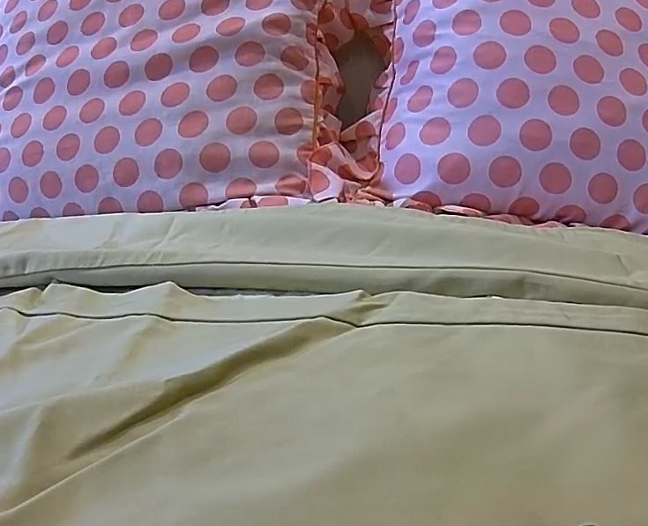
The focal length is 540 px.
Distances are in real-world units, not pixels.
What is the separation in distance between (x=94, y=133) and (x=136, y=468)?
0.446 meters

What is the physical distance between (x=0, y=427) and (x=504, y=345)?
19.2cm

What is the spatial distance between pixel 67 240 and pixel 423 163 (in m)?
0.305

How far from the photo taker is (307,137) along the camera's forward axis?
515 millimetres

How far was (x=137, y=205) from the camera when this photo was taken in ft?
1.648

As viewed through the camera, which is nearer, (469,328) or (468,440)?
(468,440)

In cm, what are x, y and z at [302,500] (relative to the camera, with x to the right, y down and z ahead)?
(-0.6, 5.9, 12.7)

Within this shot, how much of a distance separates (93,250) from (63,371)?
4.88 inches

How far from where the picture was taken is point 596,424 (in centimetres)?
15.2

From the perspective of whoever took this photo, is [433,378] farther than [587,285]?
No

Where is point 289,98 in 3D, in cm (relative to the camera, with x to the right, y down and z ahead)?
(-3.3, -16.2, 51.3)

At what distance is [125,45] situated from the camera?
507 millimetres

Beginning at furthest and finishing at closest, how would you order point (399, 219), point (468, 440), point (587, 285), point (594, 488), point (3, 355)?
1. point (399, 219)
2. point (587, 285)
3. point (3, 355)
4. point (468, 440)
5. point (594, 488)

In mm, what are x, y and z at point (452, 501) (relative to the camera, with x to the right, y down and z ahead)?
(33, 59, 125)

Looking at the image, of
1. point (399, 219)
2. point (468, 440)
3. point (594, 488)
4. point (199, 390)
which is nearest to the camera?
point (594, 488)

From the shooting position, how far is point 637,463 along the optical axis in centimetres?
13.0

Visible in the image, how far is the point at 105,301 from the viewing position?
0.272m

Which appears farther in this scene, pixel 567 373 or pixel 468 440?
pixel 567 373

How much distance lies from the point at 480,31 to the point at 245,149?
242mm

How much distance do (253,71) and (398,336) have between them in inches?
14.65

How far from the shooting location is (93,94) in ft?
1.666

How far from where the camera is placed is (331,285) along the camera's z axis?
0.282 m

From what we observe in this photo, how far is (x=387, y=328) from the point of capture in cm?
23.3
